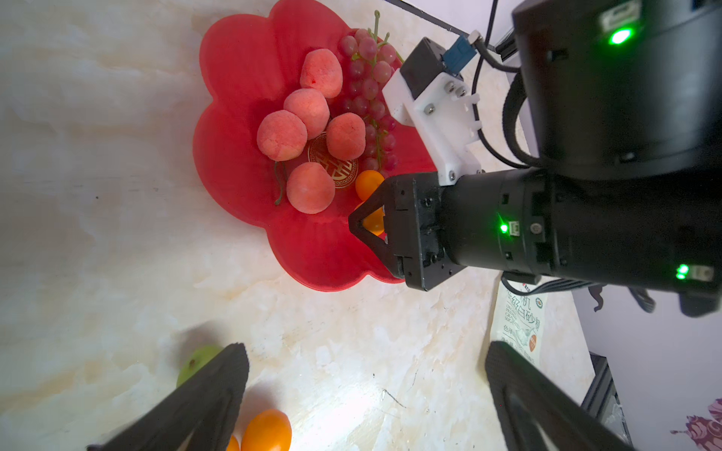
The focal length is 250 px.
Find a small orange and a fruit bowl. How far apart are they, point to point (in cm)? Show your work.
Small orange: at (267, 436), depth ≈ 16.6 cm
Fruit bowl: at (254, 49), depth ≈ 20.0 cm
Offset across the image ≈ 26.1 cm
Depth offset = 20.0 − 16.6 = 3.4 cm
Total distance = √(offset across the image² + depth offset²) = √(26.1² + 3.4²) = 26.3 cm
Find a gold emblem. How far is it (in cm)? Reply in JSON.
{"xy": [342, 170], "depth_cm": 27.4}
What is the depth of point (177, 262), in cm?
17.9
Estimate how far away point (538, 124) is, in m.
0.103
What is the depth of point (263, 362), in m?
0.196
